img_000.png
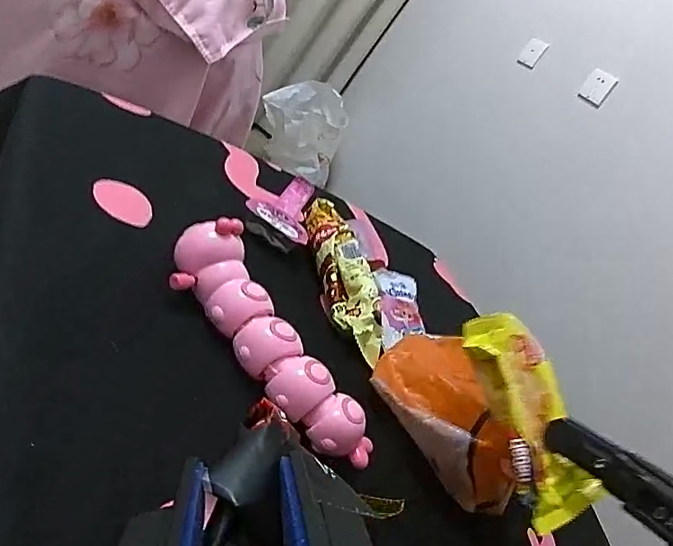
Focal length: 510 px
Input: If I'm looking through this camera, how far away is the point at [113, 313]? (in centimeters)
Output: about 20.6 cm
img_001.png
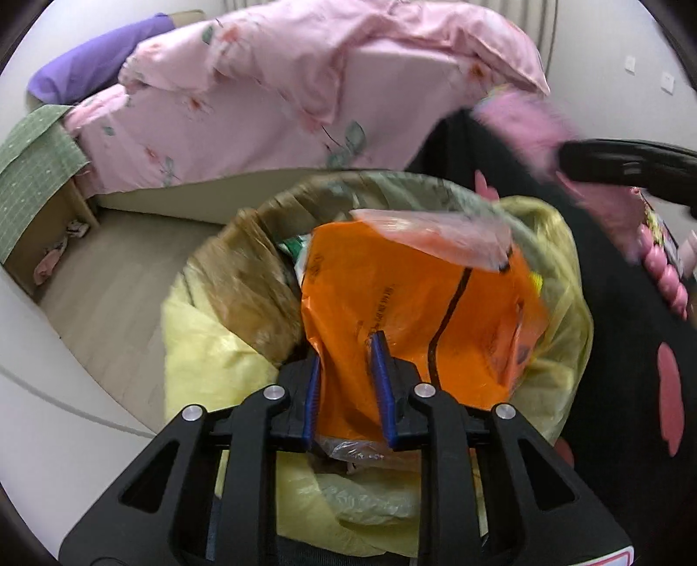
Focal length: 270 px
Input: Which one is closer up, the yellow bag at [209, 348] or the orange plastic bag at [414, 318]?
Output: the yellow bag
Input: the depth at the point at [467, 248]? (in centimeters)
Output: about 10.7 cm
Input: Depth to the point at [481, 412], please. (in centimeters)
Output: about 6.6 cm
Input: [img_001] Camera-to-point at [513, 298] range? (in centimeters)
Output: about 11.9 cm
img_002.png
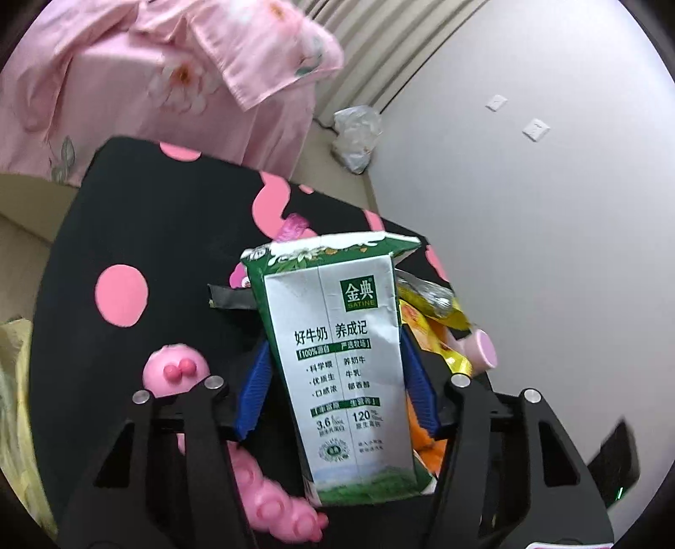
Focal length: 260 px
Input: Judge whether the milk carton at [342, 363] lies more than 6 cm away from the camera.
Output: yes
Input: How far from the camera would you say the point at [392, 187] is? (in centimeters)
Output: about 139.0 cm
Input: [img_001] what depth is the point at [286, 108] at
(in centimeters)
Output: about 45.5 cm
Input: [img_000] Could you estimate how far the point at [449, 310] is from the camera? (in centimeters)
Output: about 55.4 cm
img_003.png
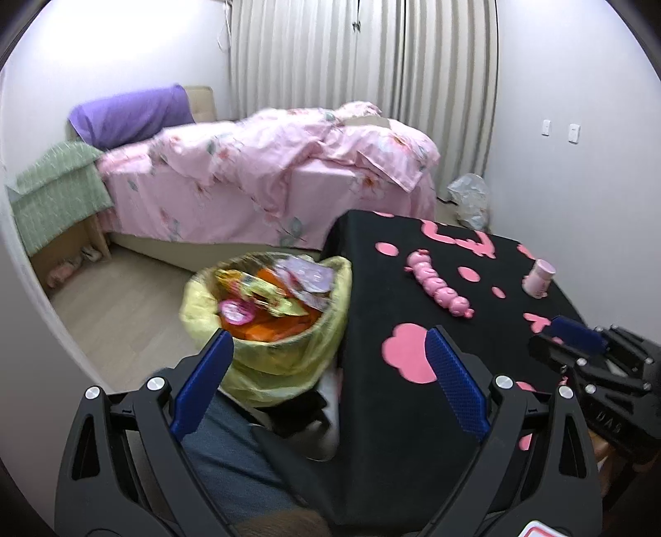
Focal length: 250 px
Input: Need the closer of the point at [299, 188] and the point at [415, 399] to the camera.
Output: the point at [415, 399]
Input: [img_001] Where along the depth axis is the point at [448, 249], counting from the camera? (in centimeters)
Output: about 10.7 cm
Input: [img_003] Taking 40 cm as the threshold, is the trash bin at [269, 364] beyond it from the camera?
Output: no
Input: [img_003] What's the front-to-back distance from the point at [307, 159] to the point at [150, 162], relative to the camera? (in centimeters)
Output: about 18.8 cm
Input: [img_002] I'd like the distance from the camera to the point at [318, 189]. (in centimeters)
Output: about 133.0 cm
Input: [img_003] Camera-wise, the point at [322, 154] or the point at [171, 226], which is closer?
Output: the point at [322, 154]
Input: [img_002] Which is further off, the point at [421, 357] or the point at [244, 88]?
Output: the point at [244, 88]
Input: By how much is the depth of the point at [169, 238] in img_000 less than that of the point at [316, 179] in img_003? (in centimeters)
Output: 41.6 cm
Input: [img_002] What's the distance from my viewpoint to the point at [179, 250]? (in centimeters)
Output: about 16.7 cm
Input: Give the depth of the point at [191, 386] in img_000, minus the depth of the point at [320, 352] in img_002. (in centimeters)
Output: 10.3 cm
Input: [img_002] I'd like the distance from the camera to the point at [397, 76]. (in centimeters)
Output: about 157.8 cm
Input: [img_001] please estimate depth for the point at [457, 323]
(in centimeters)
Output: about 12.5 cm
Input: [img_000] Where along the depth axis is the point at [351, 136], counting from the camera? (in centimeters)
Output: about 205.5 cm
